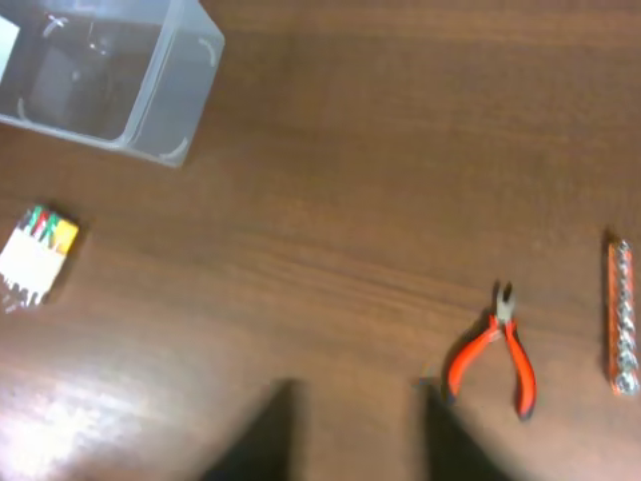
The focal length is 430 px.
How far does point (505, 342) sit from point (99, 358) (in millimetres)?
433

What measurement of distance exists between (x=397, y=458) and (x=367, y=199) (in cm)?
24.2

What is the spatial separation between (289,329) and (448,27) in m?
0.345

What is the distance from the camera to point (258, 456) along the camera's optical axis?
6.2 cm

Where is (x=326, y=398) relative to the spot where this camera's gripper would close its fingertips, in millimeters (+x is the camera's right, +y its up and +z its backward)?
(0, -116, -319)

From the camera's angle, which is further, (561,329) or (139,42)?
(139,42)

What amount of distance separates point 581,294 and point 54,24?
0.720 metres

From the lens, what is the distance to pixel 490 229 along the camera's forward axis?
0.388m

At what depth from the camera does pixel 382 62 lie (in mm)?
447

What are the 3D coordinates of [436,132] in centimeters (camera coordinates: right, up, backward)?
(11.4, 10.5, -41.8)

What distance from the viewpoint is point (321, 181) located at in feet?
1.472

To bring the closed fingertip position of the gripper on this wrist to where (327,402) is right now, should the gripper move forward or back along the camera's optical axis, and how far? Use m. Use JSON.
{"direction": "forward", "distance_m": 0.318}

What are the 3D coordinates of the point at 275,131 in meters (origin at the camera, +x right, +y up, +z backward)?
(-0.047, 0.118, -0.474)

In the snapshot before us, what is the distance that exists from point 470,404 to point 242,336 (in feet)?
0.756

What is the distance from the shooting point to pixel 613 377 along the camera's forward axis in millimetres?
329

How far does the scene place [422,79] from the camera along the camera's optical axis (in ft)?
1.411

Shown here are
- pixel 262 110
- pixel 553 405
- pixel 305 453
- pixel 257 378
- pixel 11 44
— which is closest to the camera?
pixel 553 405

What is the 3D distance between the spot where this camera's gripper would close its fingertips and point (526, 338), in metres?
0.324

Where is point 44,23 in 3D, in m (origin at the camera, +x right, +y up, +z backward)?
(-0.374, 0.296, -0.613)

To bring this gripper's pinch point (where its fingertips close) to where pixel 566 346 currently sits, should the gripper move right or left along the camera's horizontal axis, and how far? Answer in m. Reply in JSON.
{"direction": "right", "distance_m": 0.203}

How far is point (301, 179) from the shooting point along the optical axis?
0.456m

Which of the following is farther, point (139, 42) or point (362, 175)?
point (139, 42)

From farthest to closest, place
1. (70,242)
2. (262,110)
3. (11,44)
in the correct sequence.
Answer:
(11,44) → (70,242) → (262,110)

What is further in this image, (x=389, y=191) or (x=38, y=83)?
(x=38, y=83)

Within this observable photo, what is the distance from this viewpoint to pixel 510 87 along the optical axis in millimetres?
401

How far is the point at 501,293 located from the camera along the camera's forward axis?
1.213 ft

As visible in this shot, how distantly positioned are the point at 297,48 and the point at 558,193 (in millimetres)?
313
